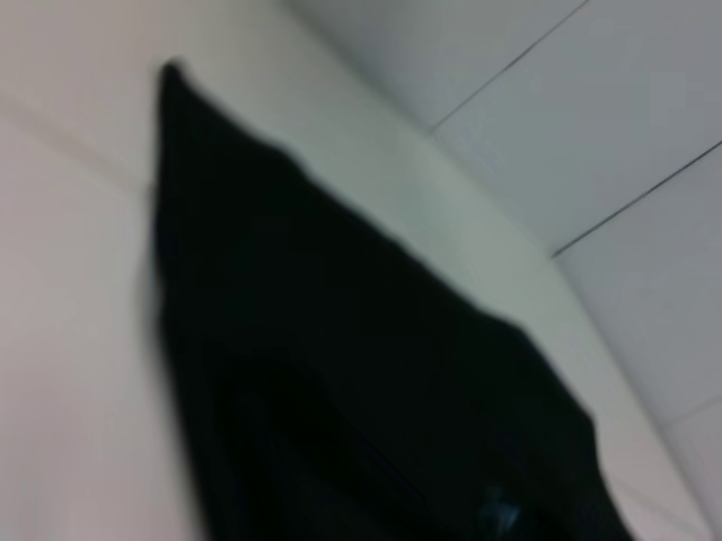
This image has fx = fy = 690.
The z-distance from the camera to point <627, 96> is 1060 millimetres.
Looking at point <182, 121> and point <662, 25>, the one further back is point <662, 25>.
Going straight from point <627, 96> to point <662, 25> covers 112 millimetres.
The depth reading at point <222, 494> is 257 millimetres.
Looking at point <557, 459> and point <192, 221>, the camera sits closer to point <192, 221>.
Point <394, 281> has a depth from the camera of 549 millimetres.
